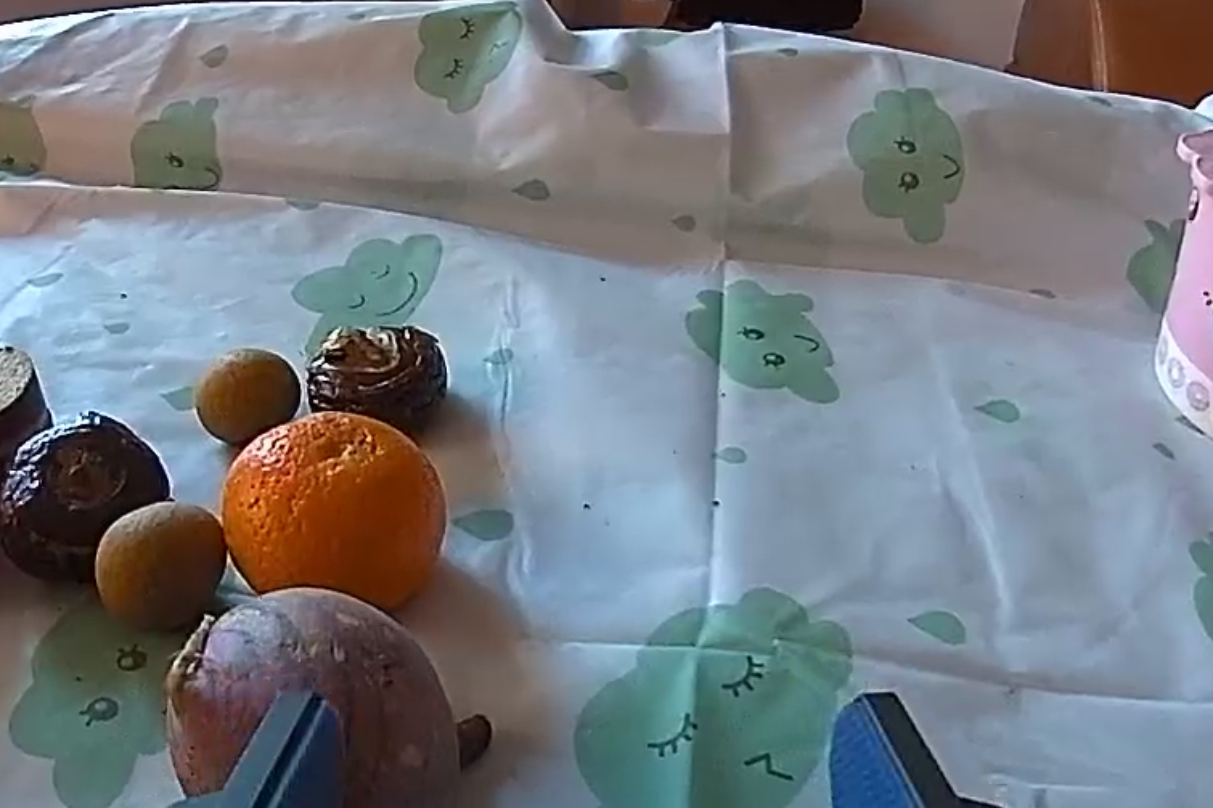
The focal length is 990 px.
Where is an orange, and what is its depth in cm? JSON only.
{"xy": [333, 500], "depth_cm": 18.4}
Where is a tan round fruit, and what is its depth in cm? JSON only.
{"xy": [164, 559], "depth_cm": 18.6}
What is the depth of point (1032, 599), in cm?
21.1
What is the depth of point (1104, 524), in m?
0.233
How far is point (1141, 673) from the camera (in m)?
0.192
